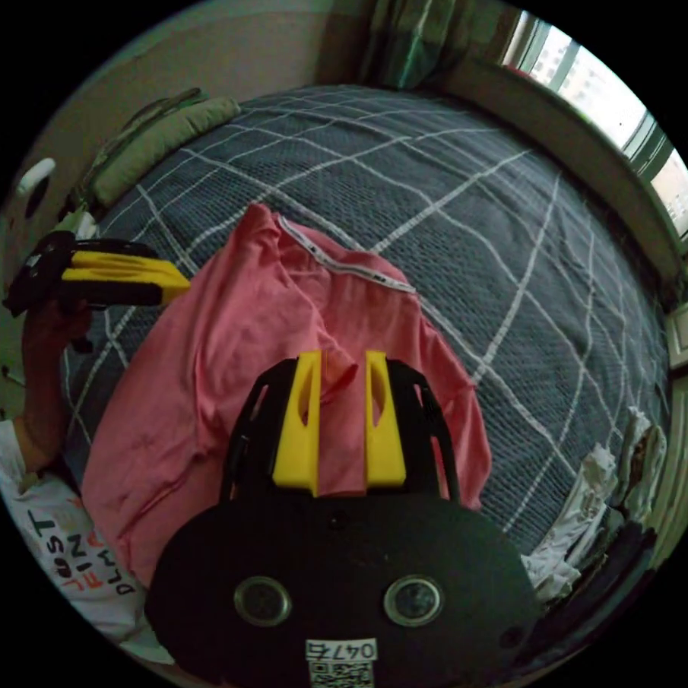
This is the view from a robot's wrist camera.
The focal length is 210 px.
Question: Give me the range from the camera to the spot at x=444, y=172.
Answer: Approximately 13 inches.

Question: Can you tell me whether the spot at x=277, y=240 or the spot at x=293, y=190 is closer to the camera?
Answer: The spot at x=277, y=240.

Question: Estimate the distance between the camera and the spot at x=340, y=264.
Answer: Approximately 9 inches.

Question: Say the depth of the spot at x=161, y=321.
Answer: Approximately 8 inches.

